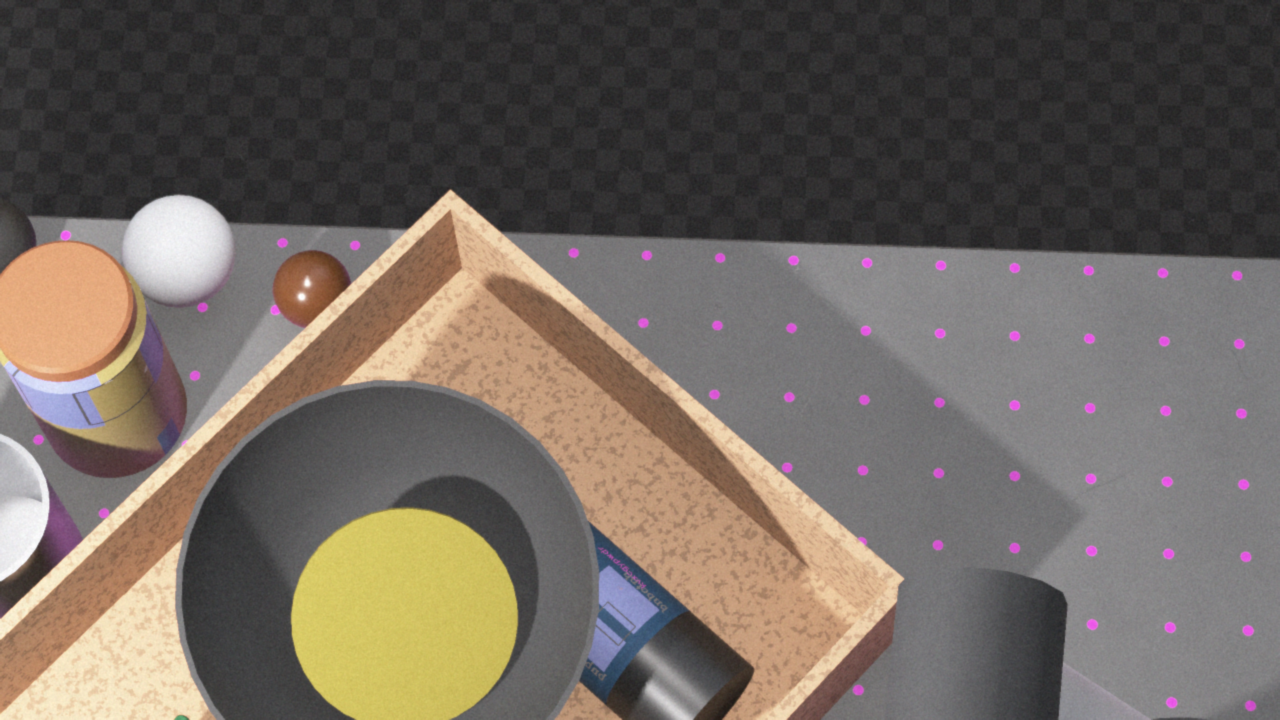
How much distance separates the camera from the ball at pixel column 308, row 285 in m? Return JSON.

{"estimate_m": 1.46}

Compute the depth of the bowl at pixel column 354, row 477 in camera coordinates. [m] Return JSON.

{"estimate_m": 1.39}

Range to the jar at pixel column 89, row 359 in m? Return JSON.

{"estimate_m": 1.34}

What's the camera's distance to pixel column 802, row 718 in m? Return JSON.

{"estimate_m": 1.37}

